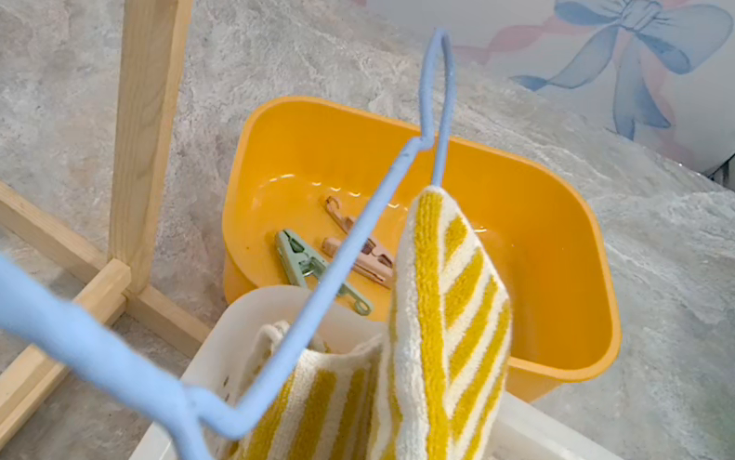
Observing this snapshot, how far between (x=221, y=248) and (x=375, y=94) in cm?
23.3

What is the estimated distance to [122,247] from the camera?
330 mm

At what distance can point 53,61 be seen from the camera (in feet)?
1.531

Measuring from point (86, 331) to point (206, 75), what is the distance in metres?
0.492

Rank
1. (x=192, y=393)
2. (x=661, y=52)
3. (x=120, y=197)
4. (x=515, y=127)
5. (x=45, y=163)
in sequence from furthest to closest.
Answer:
1. (x=661, y=52)
2. (x=515, y=127)
3. (x=45, y=163)
4. (x=120, y=197)
5. (x=192, y=393)

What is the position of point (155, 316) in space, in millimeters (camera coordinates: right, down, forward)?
(-128, 49, 354)

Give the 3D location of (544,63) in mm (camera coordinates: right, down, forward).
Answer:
(171, -159, 714)

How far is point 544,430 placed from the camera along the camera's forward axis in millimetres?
291

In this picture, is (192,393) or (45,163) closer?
(192,393)

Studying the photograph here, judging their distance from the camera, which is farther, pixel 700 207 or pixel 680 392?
pixel 700 207

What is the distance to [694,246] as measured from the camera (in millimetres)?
610

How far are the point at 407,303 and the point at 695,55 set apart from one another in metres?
0.557

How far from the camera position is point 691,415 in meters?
0.490

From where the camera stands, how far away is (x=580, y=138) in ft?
2.143

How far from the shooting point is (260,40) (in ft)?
1.891

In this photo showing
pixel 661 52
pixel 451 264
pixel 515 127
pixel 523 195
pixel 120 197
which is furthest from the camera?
pixel 661 52

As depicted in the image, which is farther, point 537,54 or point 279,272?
point 537,54

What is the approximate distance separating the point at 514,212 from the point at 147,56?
0.322 metres

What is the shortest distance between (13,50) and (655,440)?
1.774 ft

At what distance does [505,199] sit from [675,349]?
6.56 inches

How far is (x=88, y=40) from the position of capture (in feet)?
1.620

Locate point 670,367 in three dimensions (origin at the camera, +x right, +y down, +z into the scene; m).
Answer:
(0.212, 0.096, 0.511)

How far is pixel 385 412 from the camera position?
0.203 m
